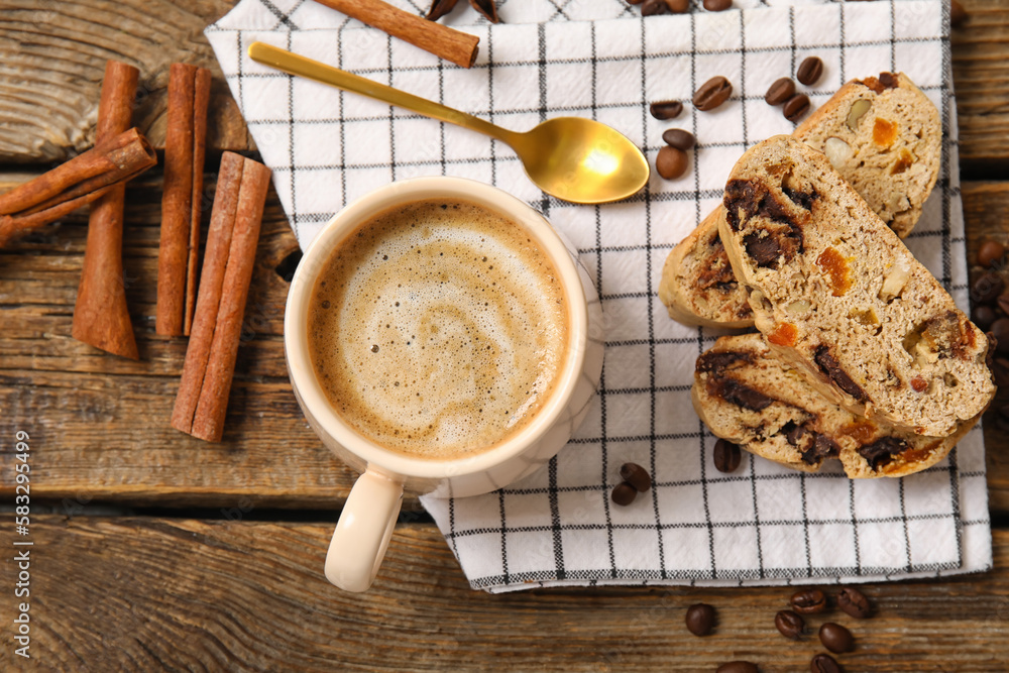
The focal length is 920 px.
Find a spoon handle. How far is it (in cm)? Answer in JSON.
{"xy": [372, 89], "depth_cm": 30.1}
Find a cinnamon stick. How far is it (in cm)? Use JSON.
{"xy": [107, 234], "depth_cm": 30.8}
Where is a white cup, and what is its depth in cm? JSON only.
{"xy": [429, 473], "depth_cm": 24.5}
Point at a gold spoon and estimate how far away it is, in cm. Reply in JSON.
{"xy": [537, 148], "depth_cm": 30.2}
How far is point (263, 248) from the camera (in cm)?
31.2
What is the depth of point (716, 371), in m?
0.290
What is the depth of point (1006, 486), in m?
0.312
